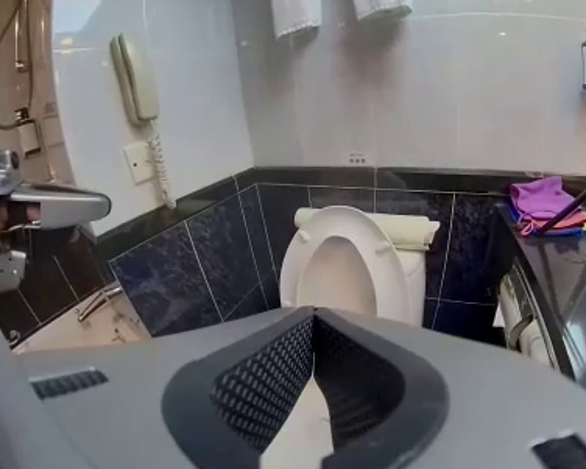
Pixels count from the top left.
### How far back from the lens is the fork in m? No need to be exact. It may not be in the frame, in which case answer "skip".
skip

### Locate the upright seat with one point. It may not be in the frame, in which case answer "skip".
x=301, y=259

